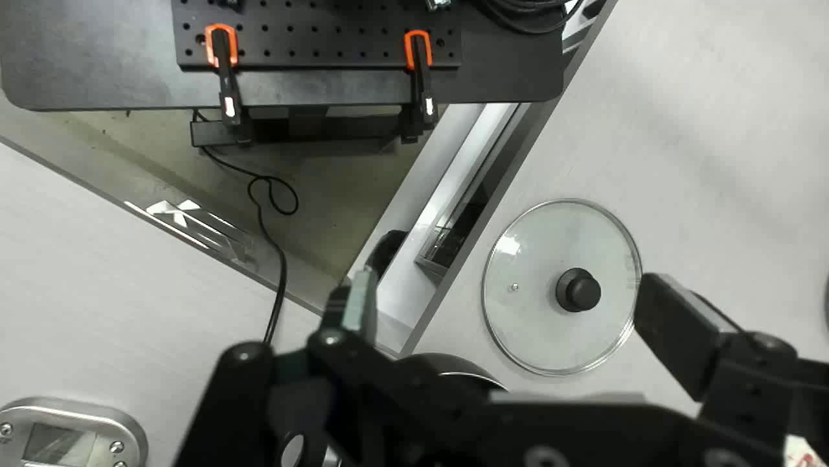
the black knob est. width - 5.9cm
